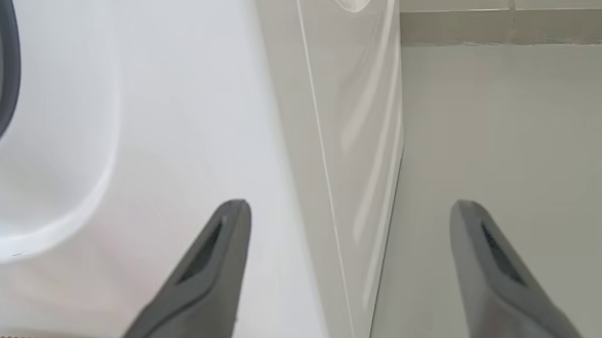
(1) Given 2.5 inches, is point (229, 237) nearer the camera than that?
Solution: No
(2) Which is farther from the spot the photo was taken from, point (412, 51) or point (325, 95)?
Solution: Point (412, 51)
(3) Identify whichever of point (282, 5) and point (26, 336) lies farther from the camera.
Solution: Point (26, 336)
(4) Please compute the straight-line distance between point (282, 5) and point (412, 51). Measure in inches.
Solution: 33.0 inches
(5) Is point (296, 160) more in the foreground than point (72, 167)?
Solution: Yes
